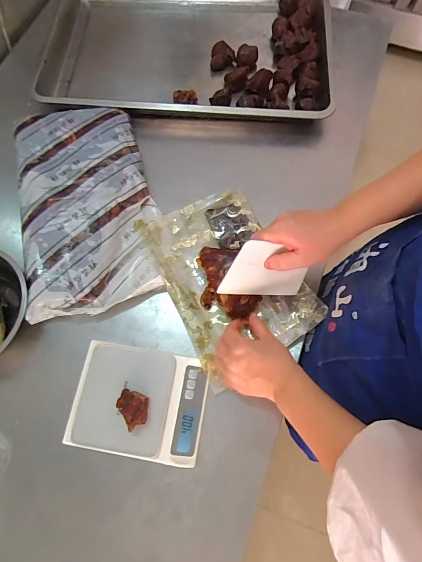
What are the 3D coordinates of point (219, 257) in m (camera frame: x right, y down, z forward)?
(0.014, -0.038, 0.518)

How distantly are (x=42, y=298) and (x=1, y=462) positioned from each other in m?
0.241

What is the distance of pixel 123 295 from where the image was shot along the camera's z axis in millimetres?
523

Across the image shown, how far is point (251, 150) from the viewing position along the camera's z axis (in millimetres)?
646

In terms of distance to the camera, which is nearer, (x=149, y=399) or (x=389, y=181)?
(x=389, y=181)

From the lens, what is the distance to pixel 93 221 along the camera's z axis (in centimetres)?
52.4

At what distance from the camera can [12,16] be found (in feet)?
2.357

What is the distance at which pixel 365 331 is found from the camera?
35.8 centimetres

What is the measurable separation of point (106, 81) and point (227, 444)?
2.472 ft

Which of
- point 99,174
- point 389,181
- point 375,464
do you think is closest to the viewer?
point 375,464

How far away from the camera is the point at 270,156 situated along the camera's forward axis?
641 mm

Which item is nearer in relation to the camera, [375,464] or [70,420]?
[375,464]

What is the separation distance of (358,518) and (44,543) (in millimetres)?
420

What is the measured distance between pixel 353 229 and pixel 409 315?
0.452 ft

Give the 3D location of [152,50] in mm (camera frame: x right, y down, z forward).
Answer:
(-131, -520, 727)

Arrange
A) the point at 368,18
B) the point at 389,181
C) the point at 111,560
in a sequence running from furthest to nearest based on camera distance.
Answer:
1. the point at 368,18
2. the point at 111,560
3. the point at 389,181

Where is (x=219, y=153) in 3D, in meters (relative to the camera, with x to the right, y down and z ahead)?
(0.017, -0.257, 0.650)

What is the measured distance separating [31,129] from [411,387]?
0.685m

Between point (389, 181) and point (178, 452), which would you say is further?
point (178, 452)

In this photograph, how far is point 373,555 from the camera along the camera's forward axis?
0.239 m

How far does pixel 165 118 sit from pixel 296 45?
0.313 m

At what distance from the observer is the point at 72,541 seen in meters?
0.434

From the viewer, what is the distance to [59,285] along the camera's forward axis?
495 millimetres
